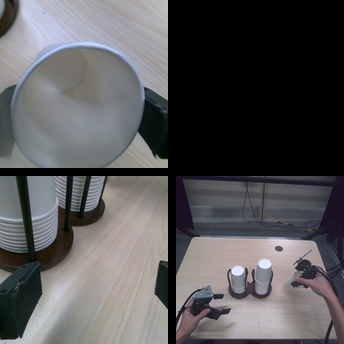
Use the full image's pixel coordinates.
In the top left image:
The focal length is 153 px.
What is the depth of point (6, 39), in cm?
19.0
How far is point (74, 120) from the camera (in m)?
0.113
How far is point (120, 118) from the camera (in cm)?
8.9
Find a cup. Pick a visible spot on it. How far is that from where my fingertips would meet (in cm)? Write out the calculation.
Where the fingertips would meet: pixel (74, 92), depth ~ 11.2 cm
Cup: pixel (78, 115), depth ~ 11.7 cm
Forward = object depth - fingertip depth = 11.7 - 11.2 = 0.5 cm
Right of the fingertips ~ 0.4 cm
Down from the fingertips ~ 1.8 cm
Distance = sqrt(forward**2 + right**2 + down**2) = sqrt(0.5**2 + 0.4**2 + 1.8**2) = 1.9 cm
